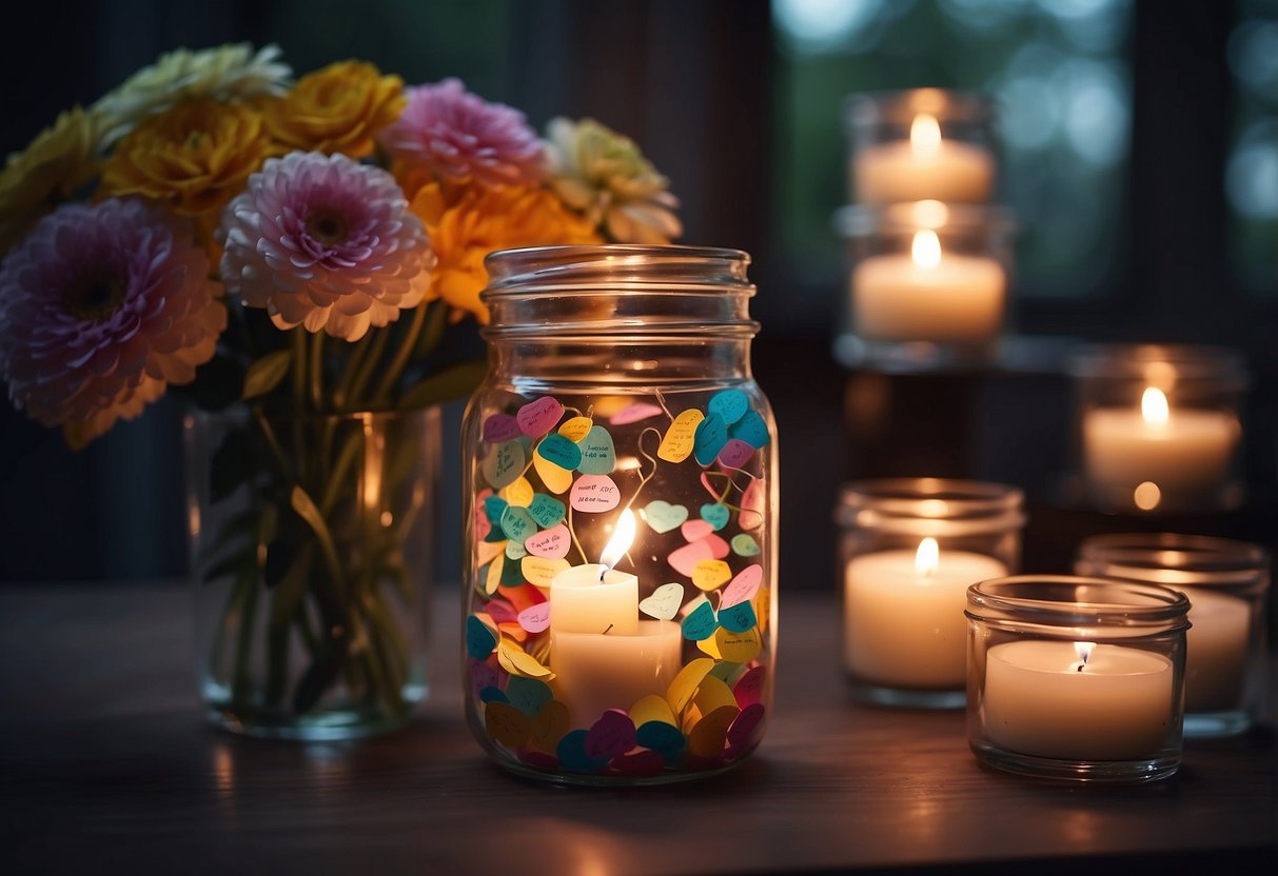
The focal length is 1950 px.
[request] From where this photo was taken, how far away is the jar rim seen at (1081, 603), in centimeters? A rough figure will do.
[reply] 53
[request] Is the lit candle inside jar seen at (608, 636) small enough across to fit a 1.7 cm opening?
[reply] no
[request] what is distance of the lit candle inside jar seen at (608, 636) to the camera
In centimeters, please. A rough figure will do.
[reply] 49
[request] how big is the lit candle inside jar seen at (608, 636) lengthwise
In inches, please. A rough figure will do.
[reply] 2
